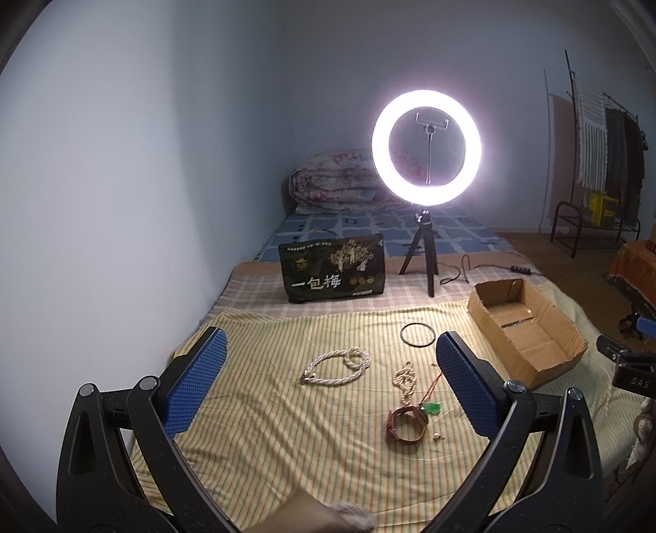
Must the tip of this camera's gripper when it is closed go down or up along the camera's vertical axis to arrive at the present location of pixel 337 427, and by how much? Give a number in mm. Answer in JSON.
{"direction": "down", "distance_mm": 204}

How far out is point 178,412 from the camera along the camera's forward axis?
0.062m

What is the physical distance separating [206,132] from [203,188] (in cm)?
15.7

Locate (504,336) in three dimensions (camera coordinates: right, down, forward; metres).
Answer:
(0.296, 0.131, 0.335)

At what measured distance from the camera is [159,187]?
0.400m

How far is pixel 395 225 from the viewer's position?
3.623ft

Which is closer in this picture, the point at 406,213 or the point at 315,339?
the point at 315,339

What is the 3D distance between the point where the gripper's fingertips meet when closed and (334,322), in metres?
0.396

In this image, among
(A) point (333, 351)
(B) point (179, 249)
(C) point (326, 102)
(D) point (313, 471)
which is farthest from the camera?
(C) point (326, 102)

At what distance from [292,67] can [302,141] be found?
580 millimetres

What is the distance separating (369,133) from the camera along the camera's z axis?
1.580 metres

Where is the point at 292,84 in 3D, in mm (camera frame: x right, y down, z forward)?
(-250, -1218, 1451)

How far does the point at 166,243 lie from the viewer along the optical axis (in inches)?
16.93

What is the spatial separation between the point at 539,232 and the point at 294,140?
2.276 meters

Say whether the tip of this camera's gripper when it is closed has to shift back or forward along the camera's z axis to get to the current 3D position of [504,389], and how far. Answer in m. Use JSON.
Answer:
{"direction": "back", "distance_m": 0.070}

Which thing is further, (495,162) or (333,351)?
(495,162)

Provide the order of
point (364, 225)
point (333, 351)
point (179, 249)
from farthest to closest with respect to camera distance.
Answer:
point (364, 225), point (179, 249), point (333, 351)

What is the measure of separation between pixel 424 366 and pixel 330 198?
3.460 feet

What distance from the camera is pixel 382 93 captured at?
4.732ft

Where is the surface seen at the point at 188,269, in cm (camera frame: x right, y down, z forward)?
(-31.4, 2.3, 50.7)

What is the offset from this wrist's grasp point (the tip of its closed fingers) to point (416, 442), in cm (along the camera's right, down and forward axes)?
(11.7, 21.1, 12.8)

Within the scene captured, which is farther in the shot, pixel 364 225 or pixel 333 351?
pixel 364 225

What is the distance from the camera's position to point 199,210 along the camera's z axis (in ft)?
1.799

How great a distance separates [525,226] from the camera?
176.9cm

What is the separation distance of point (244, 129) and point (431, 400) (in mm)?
943

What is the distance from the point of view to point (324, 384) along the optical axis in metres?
0.373

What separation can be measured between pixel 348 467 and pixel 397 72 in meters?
1.974
